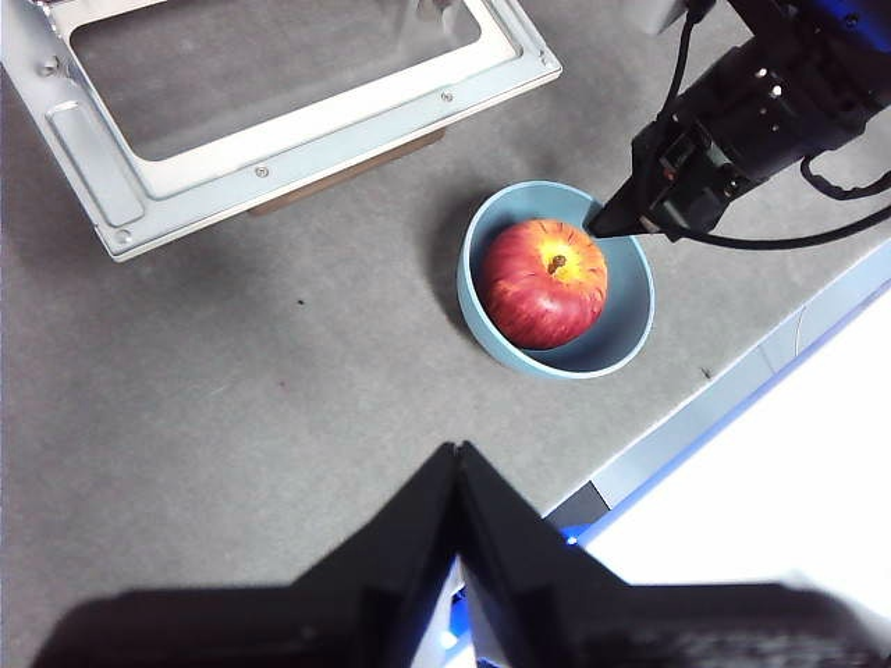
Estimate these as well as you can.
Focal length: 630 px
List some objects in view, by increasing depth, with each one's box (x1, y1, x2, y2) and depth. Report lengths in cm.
1. silver metal frame: [1, 0, 561, 262]; 31.2 cm
2. red apple: [480, 220, 607, 349]; 34.6 cm
3. blue bowl: [457, 181, 654, 379]; 38.1 cm

